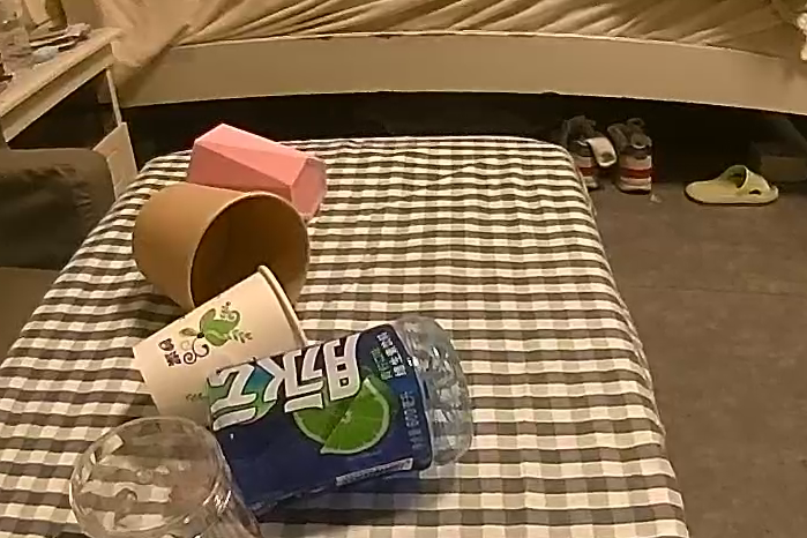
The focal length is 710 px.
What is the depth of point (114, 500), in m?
0.22
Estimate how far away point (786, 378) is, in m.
1.10
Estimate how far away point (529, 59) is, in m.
1.42
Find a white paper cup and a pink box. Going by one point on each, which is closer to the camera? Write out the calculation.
White paper cup: pixel (249, 321), depth: about 34.0 cm
Pink box: pixel (231, 159), depth: about 50.9 cm
Comparison: 34.0 < 50.9
Closer: white paper cup
